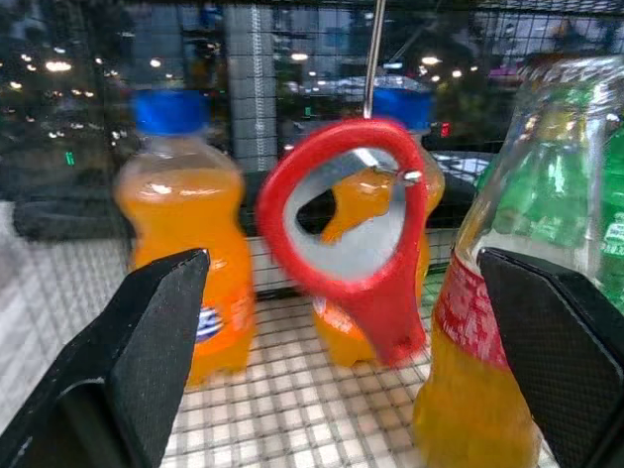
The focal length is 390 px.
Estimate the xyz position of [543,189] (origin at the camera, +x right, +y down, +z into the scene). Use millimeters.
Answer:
(80, -15, 134)

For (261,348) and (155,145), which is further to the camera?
(261,348)

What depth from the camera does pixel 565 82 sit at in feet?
0.434

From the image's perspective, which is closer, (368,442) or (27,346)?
(368,442)

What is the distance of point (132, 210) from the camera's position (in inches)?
6.91

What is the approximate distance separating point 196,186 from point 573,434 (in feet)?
0.541

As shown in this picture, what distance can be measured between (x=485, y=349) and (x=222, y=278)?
0.129 meters

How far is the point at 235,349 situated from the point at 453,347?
0.130 m

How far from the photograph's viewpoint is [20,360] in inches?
9.72

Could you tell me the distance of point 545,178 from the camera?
133mm

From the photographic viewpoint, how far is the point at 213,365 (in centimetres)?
23.0

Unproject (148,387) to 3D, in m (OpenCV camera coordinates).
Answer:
(-0.028, 0.026, 0.066)

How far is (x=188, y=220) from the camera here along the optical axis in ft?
0.619

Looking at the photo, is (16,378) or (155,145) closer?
(155,145)

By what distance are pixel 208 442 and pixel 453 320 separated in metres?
0.144

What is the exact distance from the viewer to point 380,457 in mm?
198

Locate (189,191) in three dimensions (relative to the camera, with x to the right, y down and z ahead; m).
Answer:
(-0.058, -0.020, 0.183)

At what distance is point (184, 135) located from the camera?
17.9 centimetres

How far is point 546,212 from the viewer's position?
0.134m

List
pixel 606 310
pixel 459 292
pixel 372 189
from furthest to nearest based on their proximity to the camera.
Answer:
pixel 372 189 → pixel 459 292 → pixel 606 310

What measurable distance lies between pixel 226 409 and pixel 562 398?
193mm

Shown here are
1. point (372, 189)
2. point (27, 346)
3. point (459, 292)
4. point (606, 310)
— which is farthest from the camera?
point (27, 346)

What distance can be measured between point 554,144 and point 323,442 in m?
0.177
